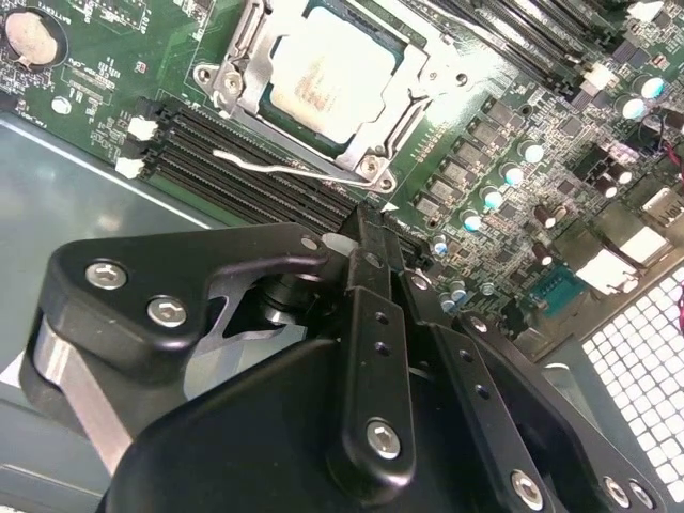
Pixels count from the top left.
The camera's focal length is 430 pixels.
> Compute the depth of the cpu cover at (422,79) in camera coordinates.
17.4 cm
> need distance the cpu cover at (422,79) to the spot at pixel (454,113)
2.2 cm
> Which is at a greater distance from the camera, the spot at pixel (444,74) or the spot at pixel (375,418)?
the spot at pixel (444,74)
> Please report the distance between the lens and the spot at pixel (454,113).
18.5 cm
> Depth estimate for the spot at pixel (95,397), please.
6.5 cm
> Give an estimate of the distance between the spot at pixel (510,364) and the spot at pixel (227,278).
7.1 cm
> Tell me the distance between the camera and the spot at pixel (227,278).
8.8 cm
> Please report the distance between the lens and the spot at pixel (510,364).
10.4 cm
